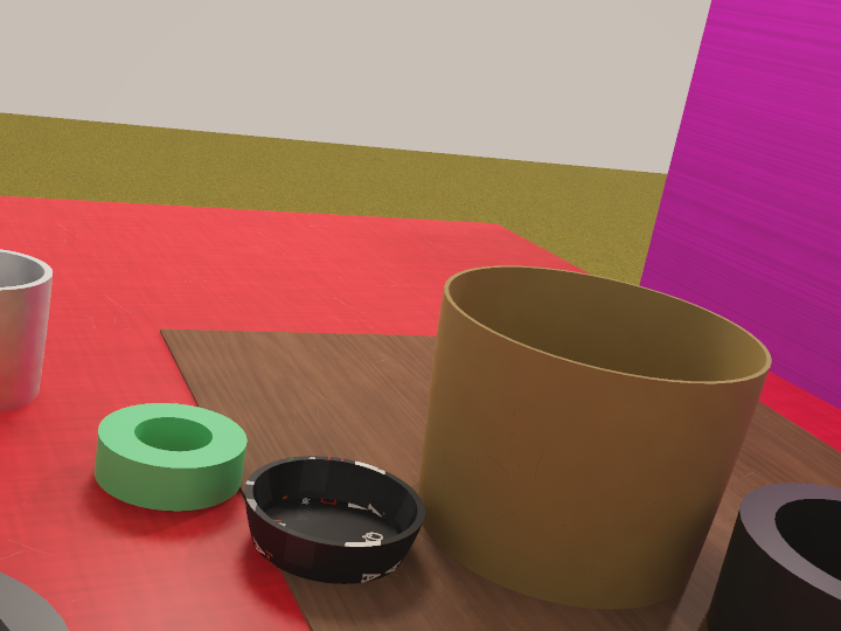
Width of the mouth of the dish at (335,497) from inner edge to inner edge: 2.5 in
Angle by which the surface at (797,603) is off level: 90°
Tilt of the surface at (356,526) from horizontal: 0°
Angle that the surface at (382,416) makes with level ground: 0°
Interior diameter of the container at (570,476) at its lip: 5.1 in
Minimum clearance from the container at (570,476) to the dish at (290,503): 0.3 in
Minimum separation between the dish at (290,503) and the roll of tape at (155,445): 0.5 in
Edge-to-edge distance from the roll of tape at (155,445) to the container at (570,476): 2.9 in
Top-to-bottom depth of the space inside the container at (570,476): 3.5 in
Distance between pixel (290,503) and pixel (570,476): 4.8 in
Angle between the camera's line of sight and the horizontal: 18°
